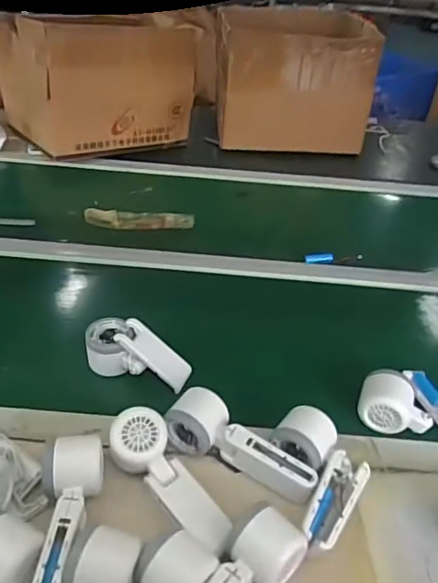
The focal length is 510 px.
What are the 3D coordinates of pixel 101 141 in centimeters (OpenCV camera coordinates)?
(-25.1, -31.9, 109.8)

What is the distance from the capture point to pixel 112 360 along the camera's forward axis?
622mm

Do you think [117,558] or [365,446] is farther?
[365,446]

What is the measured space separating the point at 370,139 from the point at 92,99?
2.219ft

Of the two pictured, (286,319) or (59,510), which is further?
(286,319)

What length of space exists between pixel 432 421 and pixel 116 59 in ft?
2.897

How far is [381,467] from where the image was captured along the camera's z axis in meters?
0.555

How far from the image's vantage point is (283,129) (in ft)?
3.949

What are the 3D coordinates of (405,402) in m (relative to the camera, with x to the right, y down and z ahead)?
(0.212, 0.127, 0.579)

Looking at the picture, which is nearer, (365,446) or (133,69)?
(365,446)

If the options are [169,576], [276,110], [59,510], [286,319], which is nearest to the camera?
[169,576]

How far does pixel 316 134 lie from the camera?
1.211 m

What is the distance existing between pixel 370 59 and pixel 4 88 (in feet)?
2.649

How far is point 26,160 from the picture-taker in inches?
44.23

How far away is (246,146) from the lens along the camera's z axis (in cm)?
121.6

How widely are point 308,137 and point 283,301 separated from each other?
61.5 centimetres

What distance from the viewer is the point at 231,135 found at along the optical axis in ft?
3.963

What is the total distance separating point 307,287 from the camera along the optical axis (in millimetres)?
759

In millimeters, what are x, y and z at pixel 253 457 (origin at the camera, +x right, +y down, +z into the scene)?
(36, 169, 515)

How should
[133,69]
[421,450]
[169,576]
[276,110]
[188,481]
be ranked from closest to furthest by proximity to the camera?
1. [169,576]
2. [188,481]
3. [421,450]
4. [133,69]
5. [276,110]

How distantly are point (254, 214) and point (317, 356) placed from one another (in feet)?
1.430

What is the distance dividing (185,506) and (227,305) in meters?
0.352

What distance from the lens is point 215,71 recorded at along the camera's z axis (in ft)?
3.813
